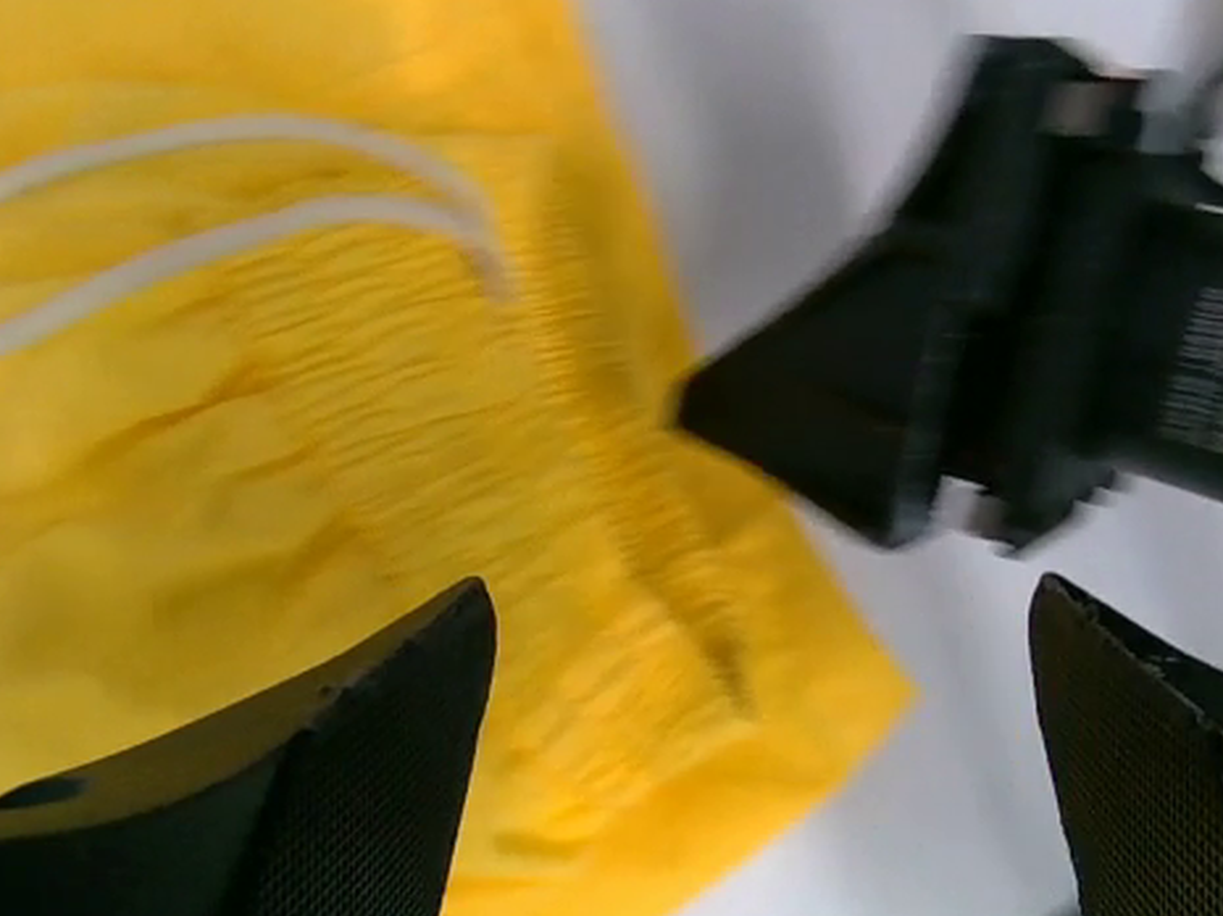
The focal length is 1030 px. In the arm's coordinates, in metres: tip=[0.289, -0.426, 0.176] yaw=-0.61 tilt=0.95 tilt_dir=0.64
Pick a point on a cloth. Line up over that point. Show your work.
Cloth: at (203, 485)
Going straight down, the gripper lands at: (534, 532)
Offset right in the image ~ -0.084 m
Offset up in the image ~ 0.015 m
Image right, in the arm's axes = (cos(yaw), sin(yaw)) = (cos(-0.61), sin(-0.61)) = (0.820, -0.573)
Image up, in the arm's axes = (-sin(yaw), cos(yaw)) = (0.573, 0.820)
Move = offset right * image right + offset up * image up = -0.084 * (0.820, -0.573) + 0.015 * (0.573, 0.820) = (-0.060, 0.060) m
Goal = tip + move = (0.289, -0.426) + (-0.060, 0.060) = (0.229, -0.366) m
Distance to move = sqrt((-0.060)**2 + 0.060**2) = 0.085 m
Already lined up (within 0.02 m)? 0.085 >= 0.02, so no
